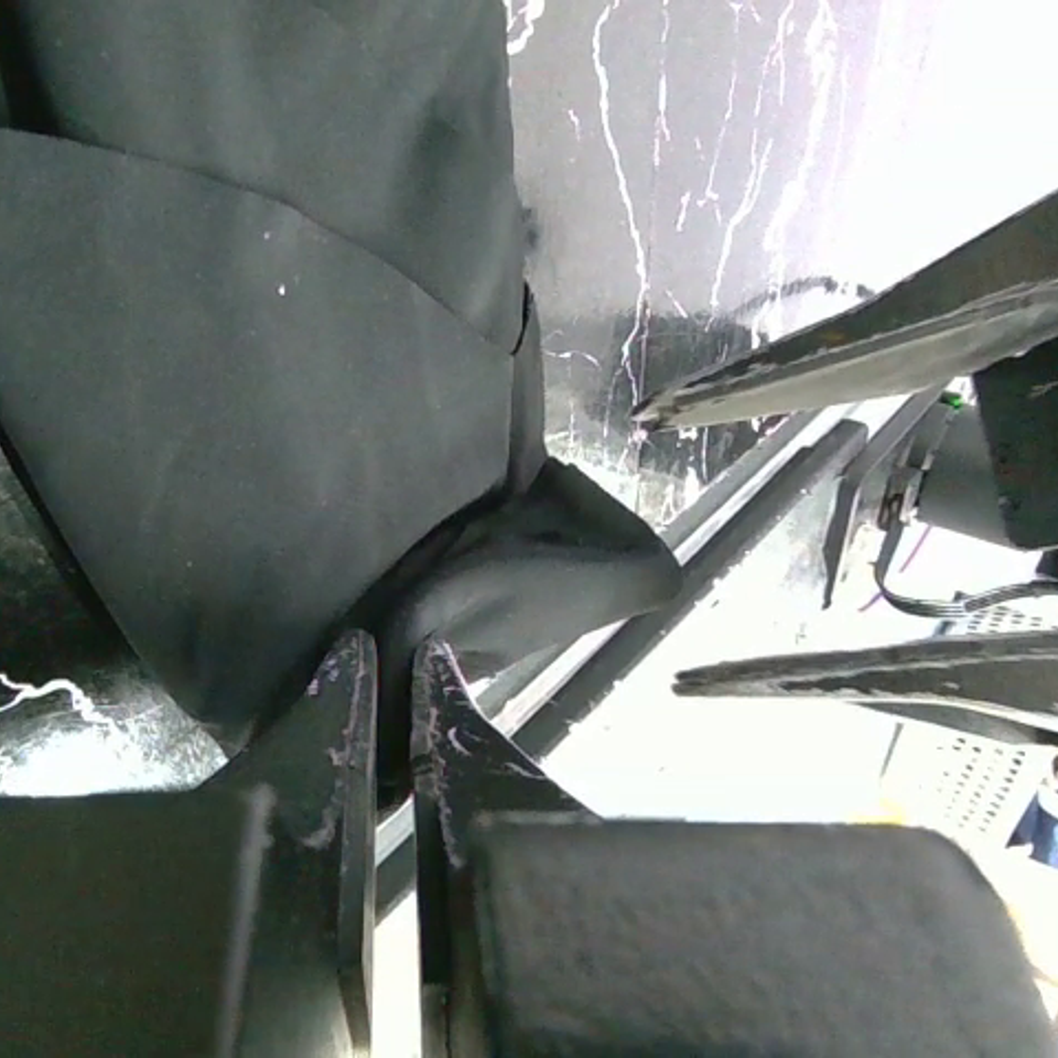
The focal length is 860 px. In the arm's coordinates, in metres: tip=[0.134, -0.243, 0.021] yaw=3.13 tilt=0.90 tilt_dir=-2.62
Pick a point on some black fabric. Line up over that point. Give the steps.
Black fabric: at (199, 236)
Going straight down, the gripper lands at: (338, 615)
Gap right in the image: about -0.026 m
Gap up in the image: about 0.069 m
Image right, in the arm's axes = (cos(yaw), sin(yaw)) = (cos(3.13), sin(3.13)) = (-1.000, 0.012)
Image up, in the arm's axes = (-sin(yaw), cos(yaw)) = (-0.012, -1.000)
Move = gap right * image right + gap up * image up = -0.026 * (-1.000, 0.012) + 0.069 * (-0.012, -1.000) = (0.025, -0.069) m
New position = tip + move = (0.134, -0.243) + (0.025, -0.069) = (0.159, -0.312) m
Length of the move = sqrt(0.025^2 + (-0.069)^2) = 0.073 m
Lined up already (within 0.02 m)? 0.073 >= 0.02, so no
